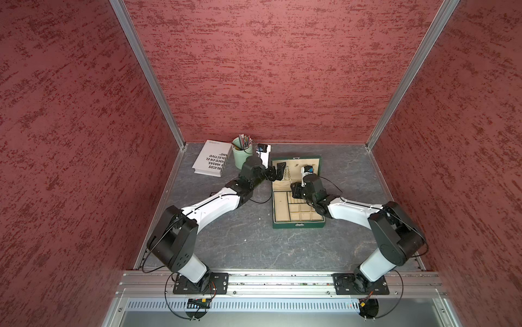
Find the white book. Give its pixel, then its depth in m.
(211, 160), 1.093 m
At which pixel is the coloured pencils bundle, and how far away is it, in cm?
(245, 141), 104.3 cm
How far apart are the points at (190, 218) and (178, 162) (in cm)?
79.5
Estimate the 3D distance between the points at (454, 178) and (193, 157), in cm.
120.2
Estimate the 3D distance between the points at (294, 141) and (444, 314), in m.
0.99
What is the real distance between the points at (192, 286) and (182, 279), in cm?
9.6
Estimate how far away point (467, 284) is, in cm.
66.3
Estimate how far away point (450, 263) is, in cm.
72.5
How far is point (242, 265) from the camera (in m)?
0.80
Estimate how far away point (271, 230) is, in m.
0.90
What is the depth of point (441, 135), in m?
0.77
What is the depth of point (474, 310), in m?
0.64
